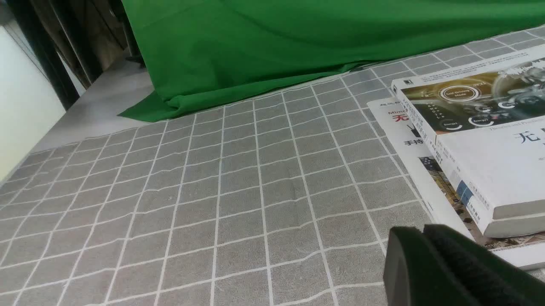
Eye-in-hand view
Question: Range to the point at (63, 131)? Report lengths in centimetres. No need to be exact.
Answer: 77 cm

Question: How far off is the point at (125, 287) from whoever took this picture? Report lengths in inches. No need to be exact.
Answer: 14 in

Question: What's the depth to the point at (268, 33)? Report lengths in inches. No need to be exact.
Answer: 25 in

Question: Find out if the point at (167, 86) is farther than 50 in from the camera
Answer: no

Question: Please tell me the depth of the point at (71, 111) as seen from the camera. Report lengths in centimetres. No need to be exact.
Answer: 86 cm

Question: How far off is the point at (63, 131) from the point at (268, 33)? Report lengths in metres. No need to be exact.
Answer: 0.46 m

